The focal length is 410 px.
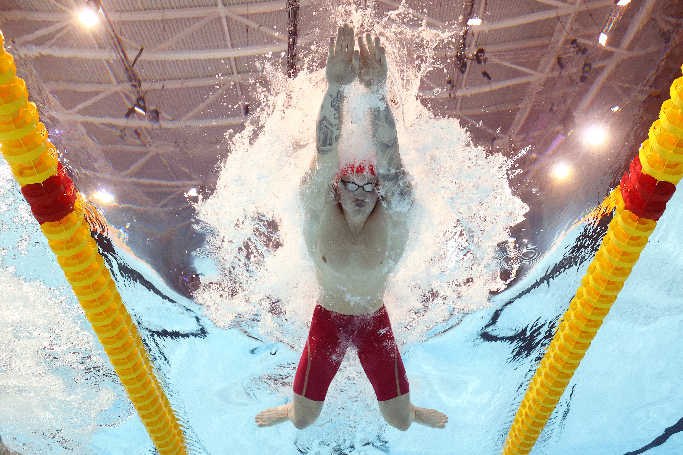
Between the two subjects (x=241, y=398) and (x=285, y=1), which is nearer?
(x=285, y=1)

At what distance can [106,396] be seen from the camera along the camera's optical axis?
411 cm

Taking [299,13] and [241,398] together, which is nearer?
[299,13]

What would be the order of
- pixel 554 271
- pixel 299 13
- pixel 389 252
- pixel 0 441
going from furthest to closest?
pixel 0 441
pixel 554 271
pixel 299 13
pixel 389 252

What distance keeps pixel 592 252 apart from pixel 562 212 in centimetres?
40

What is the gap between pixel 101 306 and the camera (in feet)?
7.30

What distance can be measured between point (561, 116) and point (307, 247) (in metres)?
2.41

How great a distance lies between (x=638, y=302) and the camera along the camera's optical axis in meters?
3.66

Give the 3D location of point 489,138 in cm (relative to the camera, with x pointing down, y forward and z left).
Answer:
(-74, 336, -123)

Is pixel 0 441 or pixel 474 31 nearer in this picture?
pixel 474 31

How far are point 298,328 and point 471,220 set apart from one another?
6.41ft

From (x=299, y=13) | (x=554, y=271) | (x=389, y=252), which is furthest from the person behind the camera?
(x=554, y=271)

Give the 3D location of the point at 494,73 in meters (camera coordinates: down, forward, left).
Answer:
(-1.26, 3.32, -1.25)

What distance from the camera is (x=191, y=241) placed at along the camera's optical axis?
3713mm

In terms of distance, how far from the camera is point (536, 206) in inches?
139

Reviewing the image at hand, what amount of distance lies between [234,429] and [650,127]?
4.97 metres

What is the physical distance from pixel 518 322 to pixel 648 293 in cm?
111

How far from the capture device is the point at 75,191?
2402mm

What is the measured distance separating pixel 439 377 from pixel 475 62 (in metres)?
3.37

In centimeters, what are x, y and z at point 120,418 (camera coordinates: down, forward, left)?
(204, 435, 237)

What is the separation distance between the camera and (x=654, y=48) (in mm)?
2676

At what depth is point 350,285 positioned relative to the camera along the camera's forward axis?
2.59 meters

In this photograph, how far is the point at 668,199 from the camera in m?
1.94
